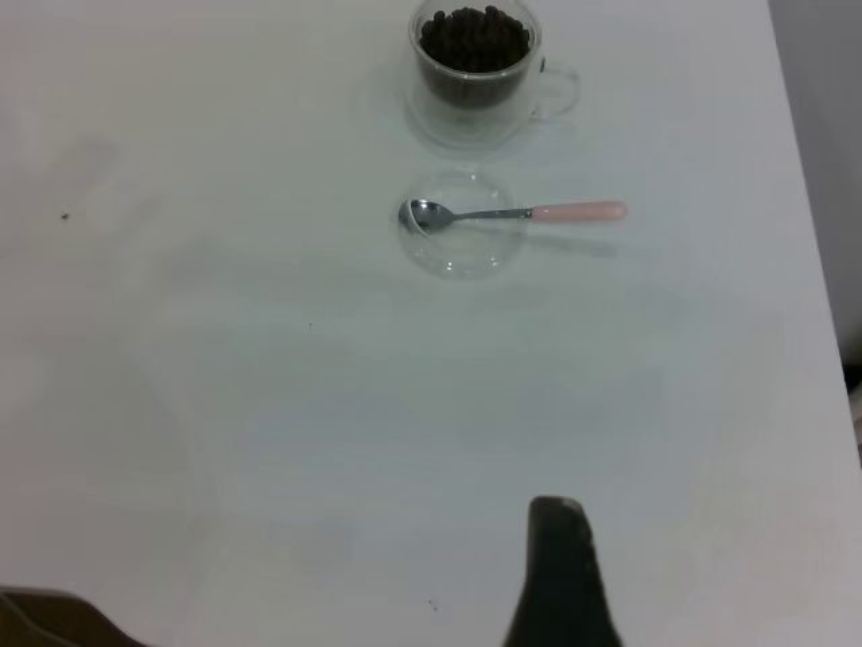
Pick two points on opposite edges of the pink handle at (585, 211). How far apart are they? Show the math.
True size ≈ 6.0 cm
Opposite edges: (532, 213), (626, 210)
Size in the image = √((626 − 532)² + (213 − 210)²) = 94 px
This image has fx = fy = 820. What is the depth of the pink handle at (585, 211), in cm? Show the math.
Depth = focal length × true size ÷ size in the image = 820 × 6.0 ÷ 94 = 52.3 cm
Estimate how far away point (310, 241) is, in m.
0.542
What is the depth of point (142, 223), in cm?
54.3
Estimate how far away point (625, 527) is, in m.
0.463
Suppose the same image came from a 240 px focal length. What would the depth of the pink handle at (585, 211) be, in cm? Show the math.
Depth = focal length × true size ÷ size in the image = 240 × 6.0 ÷ 94 = 15.3 cm
